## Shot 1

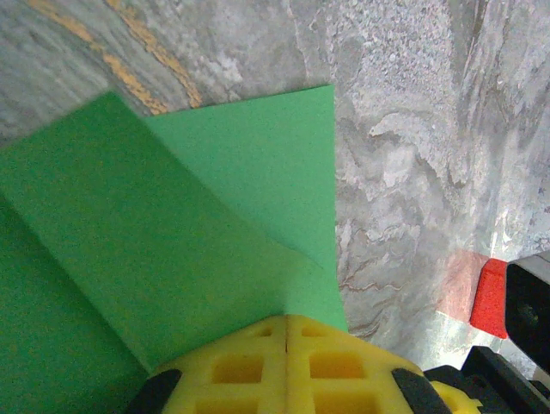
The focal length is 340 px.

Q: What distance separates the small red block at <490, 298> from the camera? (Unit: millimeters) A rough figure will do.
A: 293
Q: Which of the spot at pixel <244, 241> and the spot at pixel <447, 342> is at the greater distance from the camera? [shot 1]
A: spot at pixel <447, 342>
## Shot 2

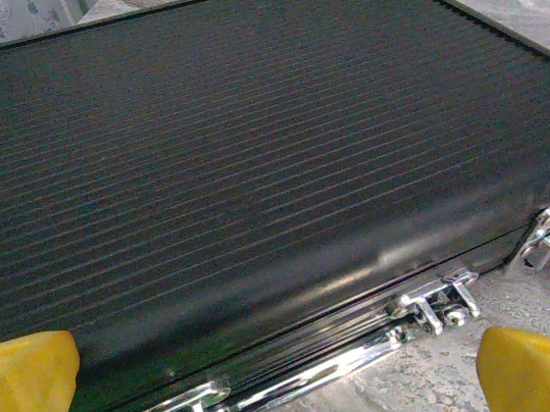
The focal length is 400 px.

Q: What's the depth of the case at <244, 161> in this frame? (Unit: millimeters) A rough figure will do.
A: 135
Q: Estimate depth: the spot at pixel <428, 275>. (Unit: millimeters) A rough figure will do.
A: 131
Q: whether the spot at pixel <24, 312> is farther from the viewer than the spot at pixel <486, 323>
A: No.
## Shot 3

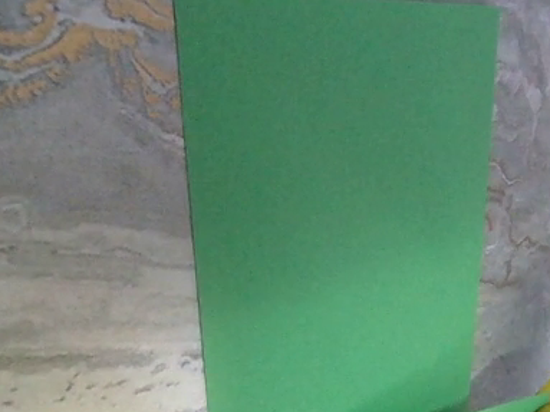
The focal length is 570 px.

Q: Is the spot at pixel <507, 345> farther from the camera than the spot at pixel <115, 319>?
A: Yes.
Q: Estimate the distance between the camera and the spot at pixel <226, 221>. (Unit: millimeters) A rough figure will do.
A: 99
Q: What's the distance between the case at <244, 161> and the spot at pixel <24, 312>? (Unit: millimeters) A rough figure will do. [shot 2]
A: 77
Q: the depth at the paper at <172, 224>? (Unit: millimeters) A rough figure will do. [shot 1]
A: 60
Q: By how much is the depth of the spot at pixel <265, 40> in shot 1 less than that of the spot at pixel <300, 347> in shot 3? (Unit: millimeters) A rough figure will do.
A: 51
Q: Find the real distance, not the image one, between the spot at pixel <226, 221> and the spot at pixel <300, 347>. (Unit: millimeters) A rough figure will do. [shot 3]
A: 36
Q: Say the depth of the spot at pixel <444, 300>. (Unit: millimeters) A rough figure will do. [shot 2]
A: 141
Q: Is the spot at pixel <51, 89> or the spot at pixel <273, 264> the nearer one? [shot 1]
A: spot at pixel <51, 89>
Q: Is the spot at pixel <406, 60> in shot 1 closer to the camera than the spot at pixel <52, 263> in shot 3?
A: No.
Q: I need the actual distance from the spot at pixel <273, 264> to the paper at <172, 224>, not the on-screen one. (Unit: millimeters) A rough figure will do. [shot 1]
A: 30
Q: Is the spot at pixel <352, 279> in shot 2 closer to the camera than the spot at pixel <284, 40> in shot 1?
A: No.
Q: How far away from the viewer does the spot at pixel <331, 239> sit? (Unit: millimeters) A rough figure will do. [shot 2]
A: 113
